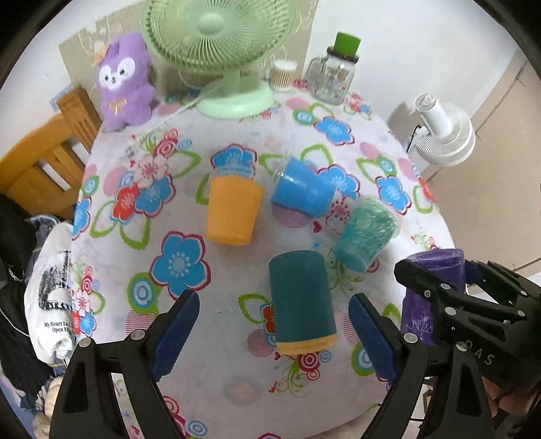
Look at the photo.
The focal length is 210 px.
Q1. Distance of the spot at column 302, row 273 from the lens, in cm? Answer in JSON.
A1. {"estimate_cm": 21}

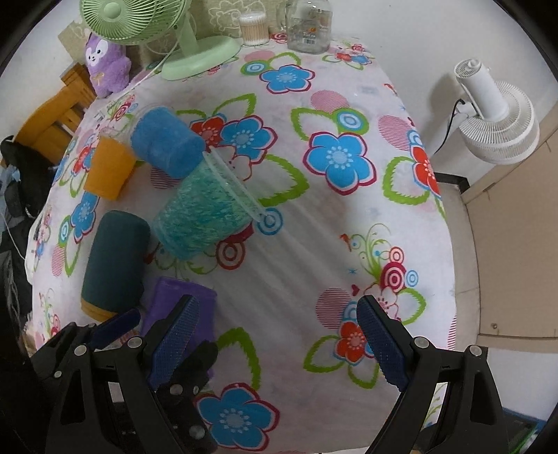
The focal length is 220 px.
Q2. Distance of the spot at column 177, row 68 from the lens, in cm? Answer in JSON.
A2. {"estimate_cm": 28}

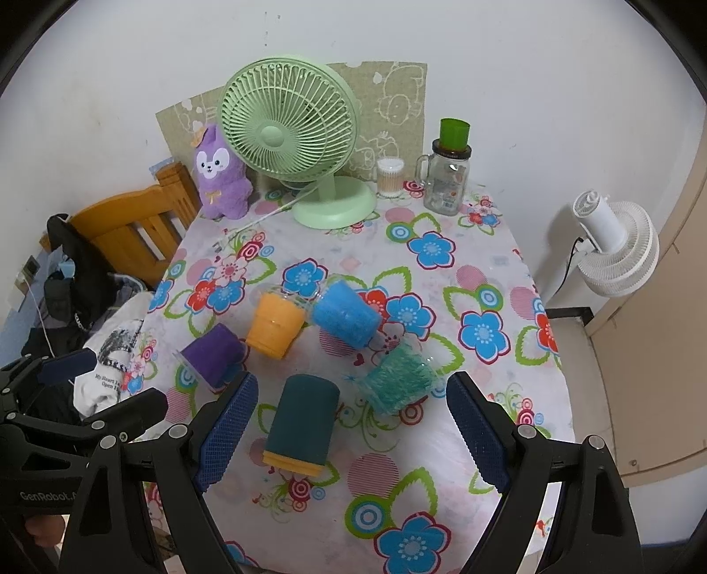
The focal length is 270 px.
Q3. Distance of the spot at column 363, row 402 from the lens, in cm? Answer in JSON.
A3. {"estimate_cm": 32}

